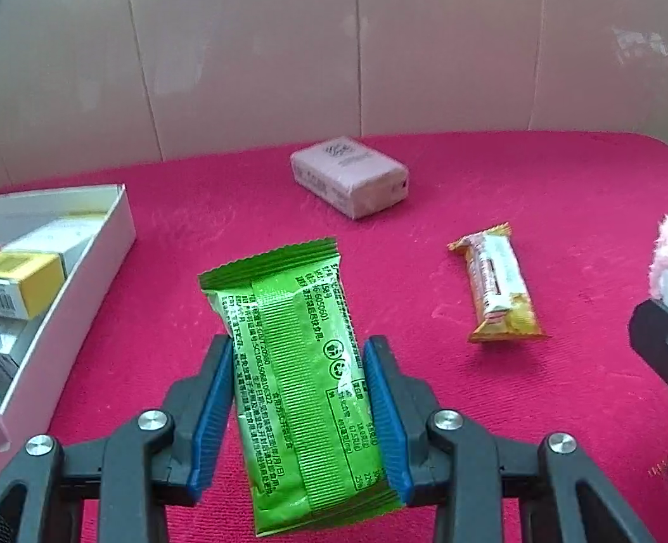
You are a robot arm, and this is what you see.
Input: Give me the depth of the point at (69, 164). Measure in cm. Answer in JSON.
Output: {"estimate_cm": 31.7}
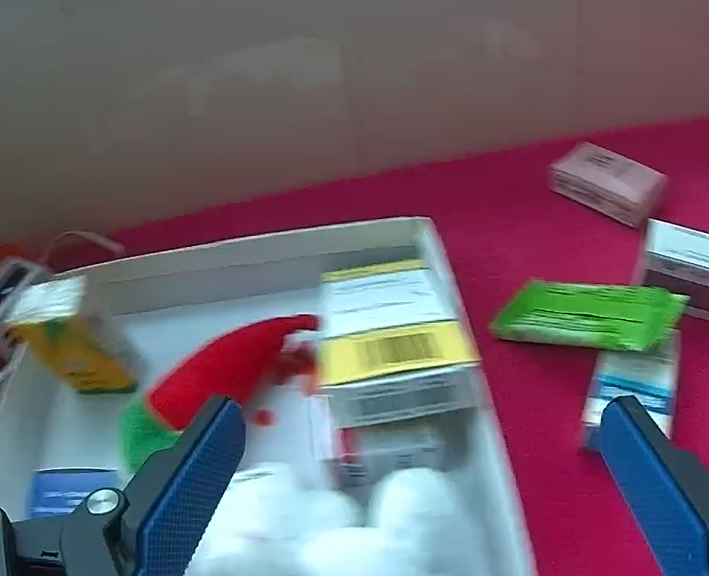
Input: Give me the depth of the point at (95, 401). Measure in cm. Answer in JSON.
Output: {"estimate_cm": 24.6}
